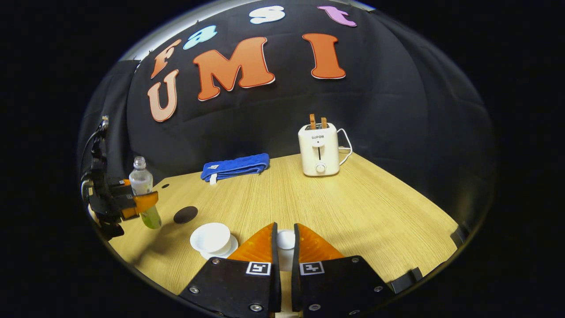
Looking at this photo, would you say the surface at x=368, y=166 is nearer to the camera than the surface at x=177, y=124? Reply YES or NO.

YES

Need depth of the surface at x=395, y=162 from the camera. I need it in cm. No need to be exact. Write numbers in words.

fifty-four centimetres

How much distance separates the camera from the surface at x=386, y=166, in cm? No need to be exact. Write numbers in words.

fifty-eight centimetres

